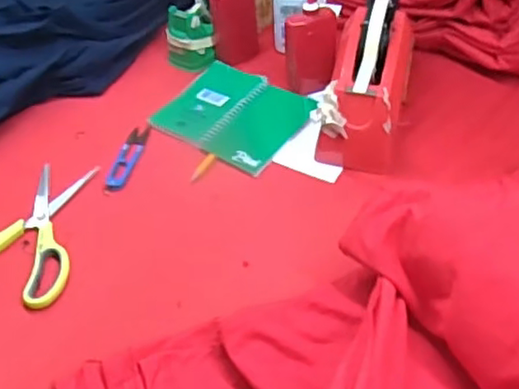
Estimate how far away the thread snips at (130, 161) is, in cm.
69.8
